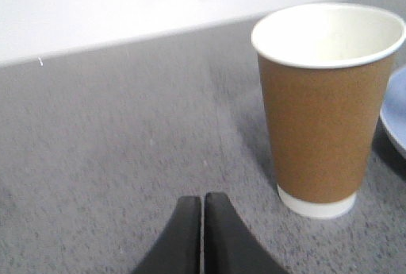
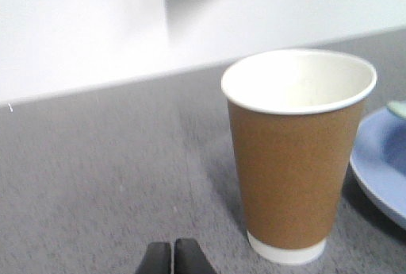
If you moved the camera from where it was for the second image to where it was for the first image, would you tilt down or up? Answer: Down.
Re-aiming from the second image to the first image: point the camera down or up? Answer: Down.
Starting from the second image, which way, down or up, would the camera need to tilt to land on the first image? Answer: Down.
